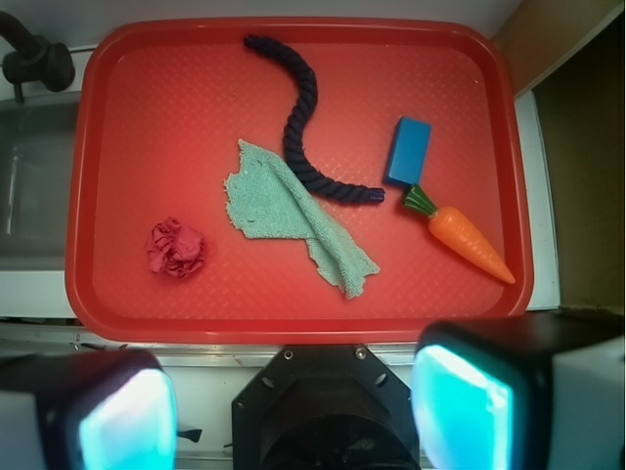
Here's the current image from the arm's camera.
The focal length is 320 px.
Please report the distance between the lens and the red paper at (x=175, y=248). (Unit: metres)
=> It's roughly 0.255 m from the lens.
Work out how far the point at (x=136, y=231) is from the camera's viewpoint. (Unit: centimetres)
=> The point at (x=136, y=231) sits about 28.3 cm away.
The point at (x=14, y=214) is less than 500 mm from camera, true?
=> yes
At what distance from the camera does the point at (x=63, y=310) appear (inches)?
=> Around 10.9 in.
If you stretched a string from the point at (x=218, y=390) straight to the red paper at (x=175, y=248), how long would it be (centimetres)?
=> About 12.6 cm, straight-line.
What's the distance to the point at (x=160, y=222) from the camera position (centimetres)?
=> Depth: 28.3 cm.
